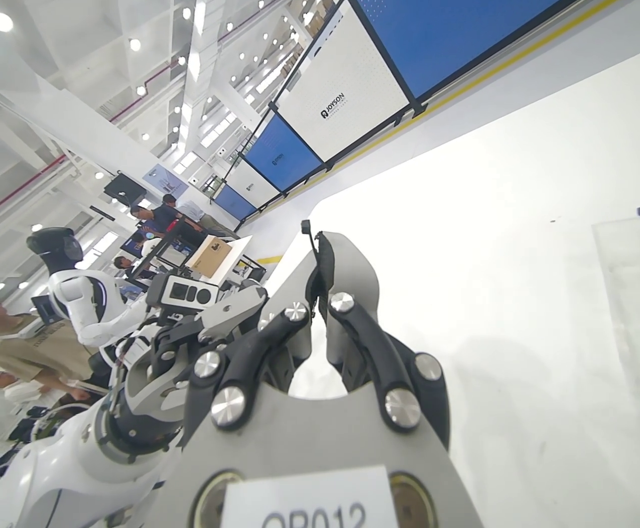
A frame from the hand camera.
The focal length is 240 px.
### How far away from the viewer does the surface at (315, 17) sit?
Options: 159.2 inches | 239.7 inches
159.2 inches

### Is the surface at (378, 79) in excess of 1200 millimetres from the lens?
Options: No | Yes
Yes

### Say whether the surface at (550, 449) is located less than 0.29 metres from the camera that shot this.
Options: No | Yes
Yes

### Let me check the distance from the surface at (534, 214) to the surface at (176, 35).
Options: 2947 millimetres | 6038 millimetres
6038 millimetres

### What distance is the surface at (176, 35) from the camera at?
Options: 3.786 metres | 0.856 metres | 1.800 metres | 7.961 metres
3.786 metres

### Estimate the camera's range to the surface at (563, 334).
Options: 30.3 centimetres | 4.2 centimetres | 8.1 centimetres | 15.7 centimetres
15.7 centimetres

